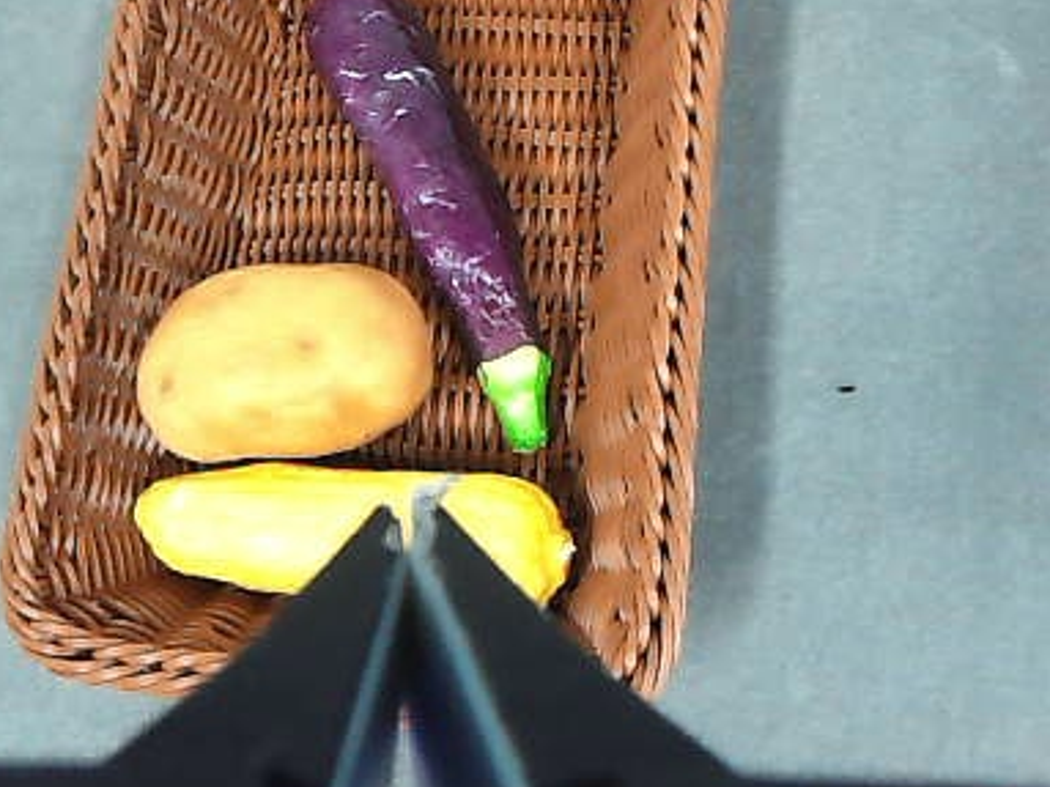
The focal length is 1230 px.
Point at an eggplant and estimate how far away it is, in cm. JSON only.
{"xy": [426, 187], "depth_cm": 38.4}
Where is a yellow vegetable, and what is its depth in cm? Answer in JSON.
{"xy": [294, 527], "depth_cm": 35.8}
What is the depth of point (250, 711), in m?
0.09
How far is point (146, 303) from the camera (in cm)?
40.3
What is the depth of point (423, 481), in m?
0.36
